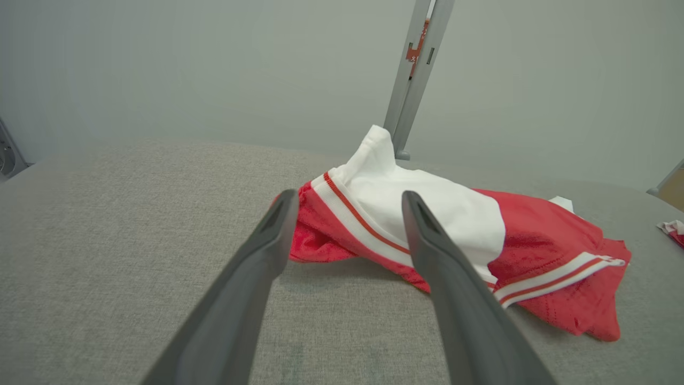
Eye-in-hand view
ok so the spot at pixel <277, 26> and the spot at pixel <215, 341>, which one is further away from the camera in this shot
Answer: spot at pixel <277, 26>
For this image, is the camera closer to the spot at pixel <536, 339> or not, when compared with the spot at pixel <449, 296>? (Y/N)
Answer: N
Compute the depth of the spot at pixel <567, 58> in camera coordinates. Answer in meters.
Answer: 0.589
How far is the spot at pixel <262, 116> from where the picture was taken, in meters?
Answer: 0.636
